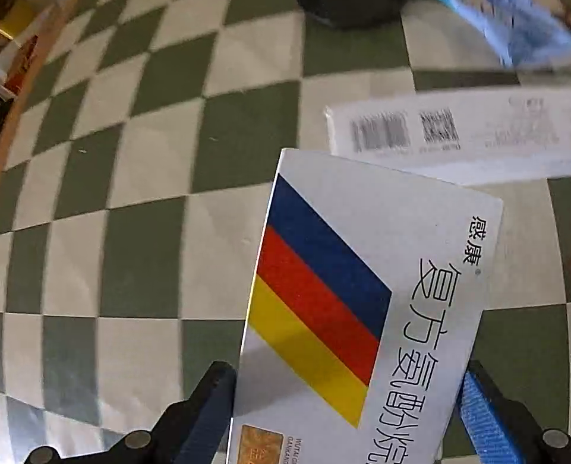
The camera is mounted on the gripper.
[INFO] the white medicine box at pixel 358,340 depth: 8.9 cm.
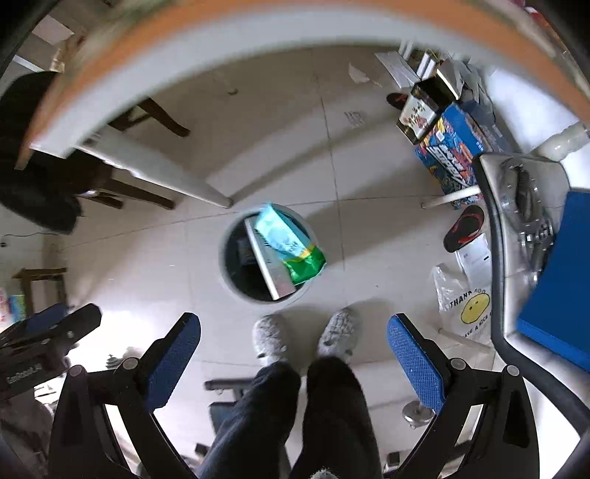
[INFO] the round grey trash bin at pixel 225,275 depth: 54.2 cm.
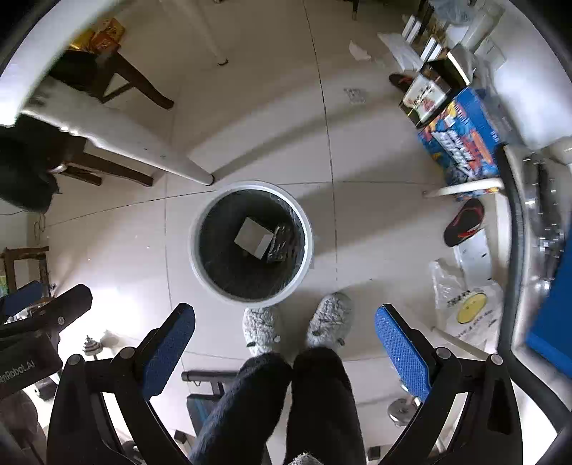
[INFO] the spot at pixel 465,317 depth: 51.5 cm.
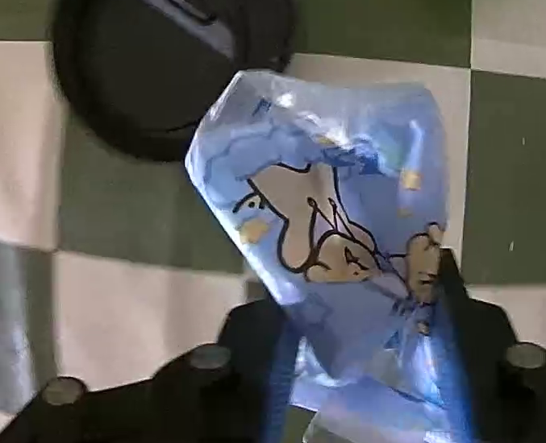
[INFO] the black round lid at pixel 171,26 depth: 17.8 cm.
